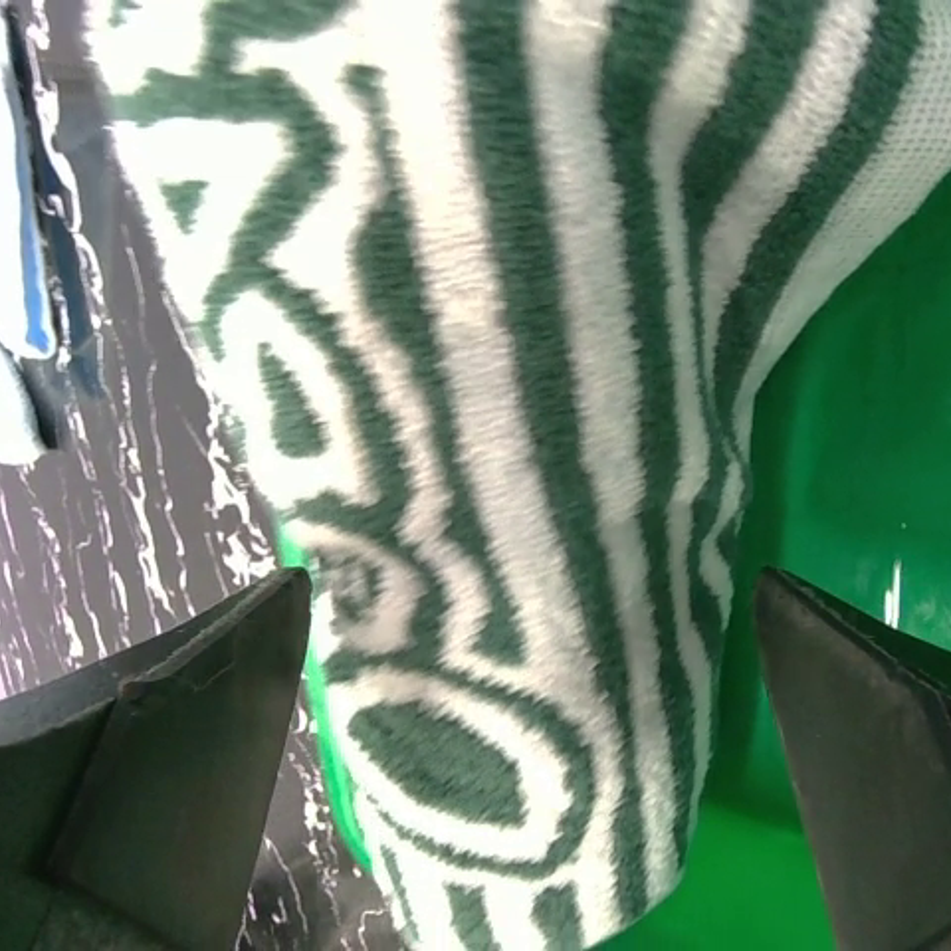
Question: How far off are the gripper fingertips from the cloth at column 498, row 252 in mm? Leave out the unit.
Answer: 73

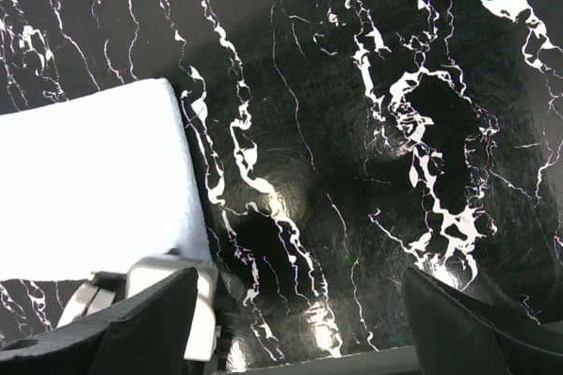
Question: How far off are the gripper fingertips from the towel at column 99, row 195 in mm? Leave out the unit.
Answer: 298

